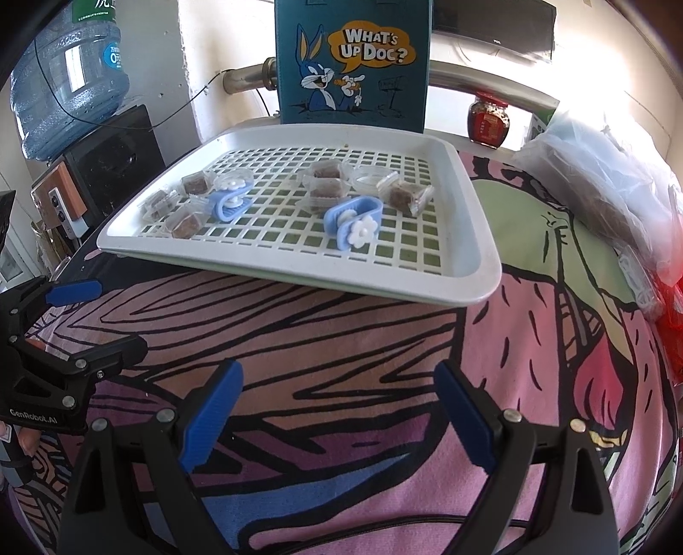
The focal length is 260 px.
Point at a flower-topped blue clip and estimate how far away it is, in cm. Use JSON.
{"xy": [354, 220], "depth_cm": 15.2}
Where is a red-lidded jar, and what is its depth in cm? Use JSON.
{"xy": [487, 118], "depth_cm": 33.5}
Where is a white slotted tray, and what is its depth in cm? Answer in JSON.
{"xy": [439, 257], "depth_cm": 16.2}
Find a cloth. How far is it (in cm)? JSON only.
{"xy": [337, 436], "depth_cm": 10.5}
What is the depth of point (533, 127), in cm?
31.4
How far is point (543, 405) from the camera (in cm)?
10.2
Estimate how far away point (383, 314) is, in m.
0.148
